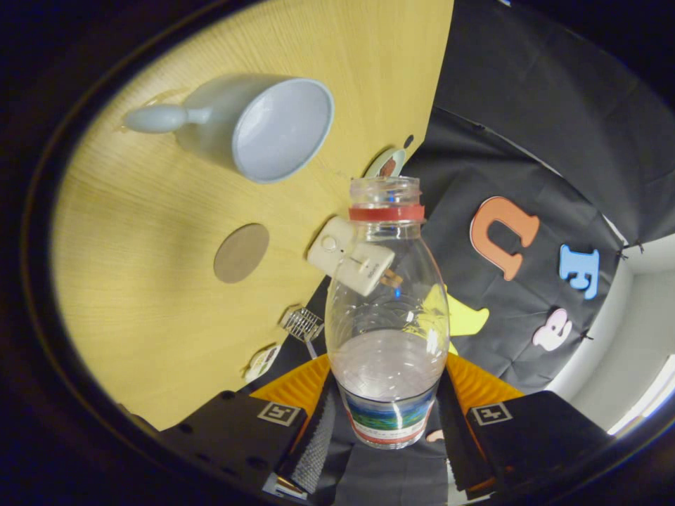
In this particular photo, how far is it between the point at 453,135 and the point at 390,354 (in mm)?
1073

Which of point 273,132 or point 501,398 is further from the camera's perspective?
point 273,132

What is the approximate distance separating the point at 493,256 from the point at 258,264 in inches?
33.00

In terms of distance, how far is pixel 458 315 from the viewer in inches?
30.39

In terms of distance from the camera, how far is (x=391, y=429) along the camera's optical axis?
91mm

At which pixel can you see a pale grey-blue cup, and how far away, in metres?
(261, 126), 0.127 metres

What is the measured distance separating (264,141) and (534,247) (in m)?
1.094

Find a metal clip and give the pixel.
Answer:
(302, 323)

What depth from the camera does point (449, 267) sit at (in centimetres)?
77.9

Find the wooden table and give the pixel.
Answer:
[141, 281]

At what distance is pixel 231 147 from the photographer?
11.7 cm

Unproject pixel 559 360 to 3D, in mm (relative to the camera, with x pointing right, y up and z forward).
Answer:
(1155, -680, 662)

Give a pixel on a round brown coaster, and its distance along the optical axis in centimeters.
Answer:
(241,253), 34.4 centimeters

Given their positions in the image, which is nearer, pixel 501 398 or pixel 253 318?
pixel 501 398

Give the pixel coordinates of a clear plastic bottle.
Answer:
(386, 308)

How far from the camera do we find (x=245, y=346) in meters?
0.489

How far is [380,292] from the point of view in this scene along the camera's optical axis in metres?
0.089

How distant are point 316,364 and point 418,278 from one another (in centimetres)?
8.3

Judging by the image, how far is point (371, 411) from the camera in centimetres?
9.1

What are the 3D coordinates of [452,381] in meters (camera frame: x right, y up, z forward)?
(0.051, -0.072, 0.084)

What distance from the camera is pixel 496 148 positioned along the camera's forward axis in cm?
76.9

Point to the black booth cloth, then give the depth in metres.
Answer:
[549,140], 0.536 metres

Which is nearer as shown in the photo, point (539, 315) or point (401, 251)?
point (401, 251)
